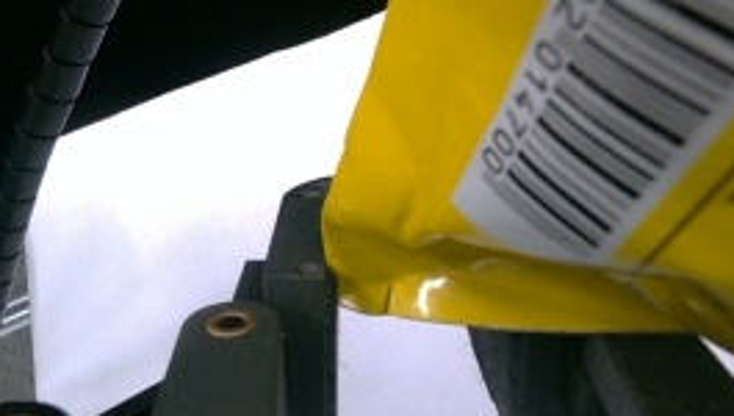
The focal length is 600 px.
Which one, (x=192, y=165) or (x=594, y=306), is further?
(x=192, y=165)

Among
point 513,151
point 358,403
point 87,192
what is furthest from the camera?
point 87,192

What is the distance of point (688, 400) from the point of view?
0.062 meters

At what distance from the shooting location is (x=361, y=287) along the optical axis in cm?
7.7

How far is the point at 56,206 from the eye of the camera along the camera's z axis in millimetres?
334

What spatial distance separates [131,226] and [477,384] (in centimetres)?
19.5

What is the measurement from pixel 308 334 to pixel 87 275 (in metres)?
0.252

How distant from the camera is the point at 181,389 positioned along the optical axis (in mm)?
61

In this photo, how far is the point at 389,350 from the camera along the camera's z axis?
237 millimetres

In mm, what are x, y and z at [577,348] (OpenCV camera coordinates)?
(26, 17, 76)

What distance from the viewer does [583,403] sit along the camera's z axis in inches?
2.98

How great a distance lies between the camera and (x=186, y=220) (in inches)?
12.09

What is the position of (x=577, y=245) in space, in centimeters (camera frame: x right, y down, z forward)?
(2.0, 0.3, 5.7)

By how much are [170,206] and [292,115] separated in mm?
89

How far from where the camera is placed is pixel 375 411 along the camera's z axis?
220mm

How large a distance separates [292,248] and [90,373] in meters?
0.210

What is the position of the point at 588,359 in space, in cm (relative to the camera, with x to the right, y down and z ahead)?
(2.6, 1.8, 7.3)

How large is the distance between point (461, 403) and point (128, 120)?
278 mm

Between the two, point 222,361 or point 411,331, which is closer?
point 222,361

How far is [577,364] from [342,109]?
0.940ft

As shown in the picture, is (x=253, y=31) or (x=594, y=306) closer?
(x=594, y=306)

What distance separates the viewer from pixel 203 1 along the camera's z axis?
2.767 feet

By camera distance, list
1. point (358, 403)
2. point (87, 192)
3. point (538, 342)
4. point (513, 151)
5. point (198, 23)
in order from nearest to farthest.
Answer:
point (513, 151) → point (538, 342) → point (358, 403) → point (87, 192) → point (198, 23)
